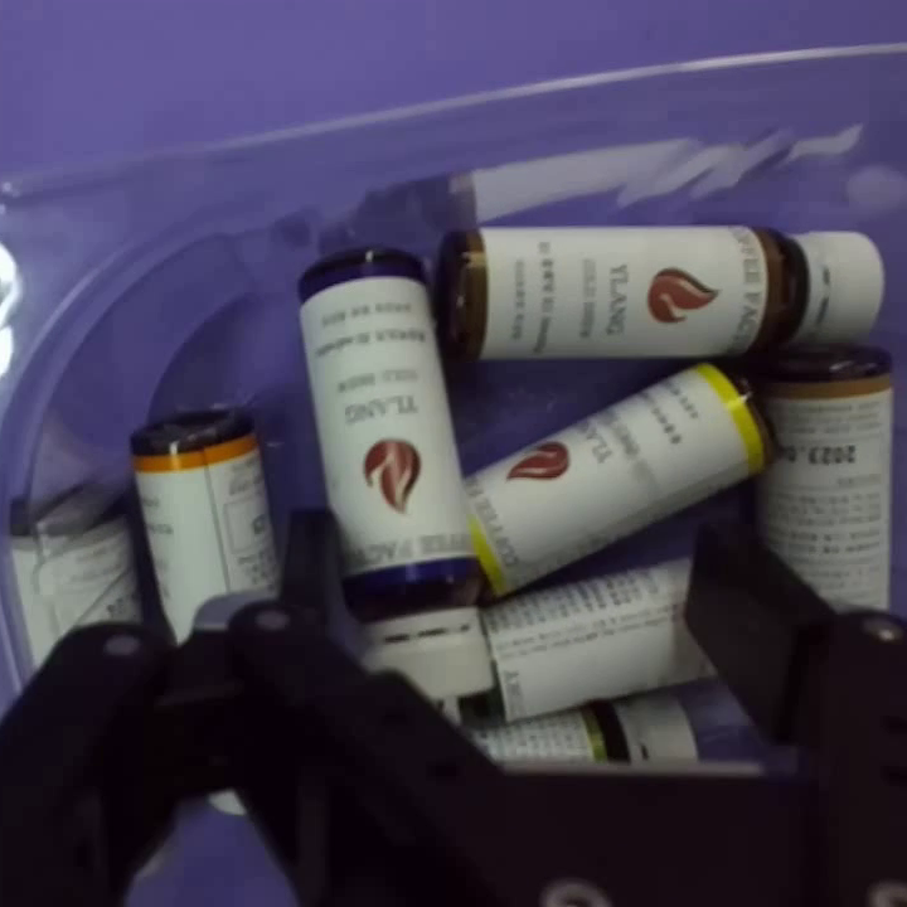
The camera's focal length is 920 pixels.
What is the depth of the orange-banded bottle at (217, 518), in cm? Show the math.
Real size: about 2.3 cm
Edges: (145, 532), (268, 509)
Apparent size = sqrt((268 - 145)^2 + (532 - 509)^2) = 125 px
Distance from the camera = focal length * real size / apparent size = 920 * 2.3 / 125 = 16.9 cm
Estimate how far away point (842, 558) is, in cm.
17.2
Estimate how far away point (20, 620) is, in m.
0.17
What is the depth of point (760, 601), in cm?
14.0
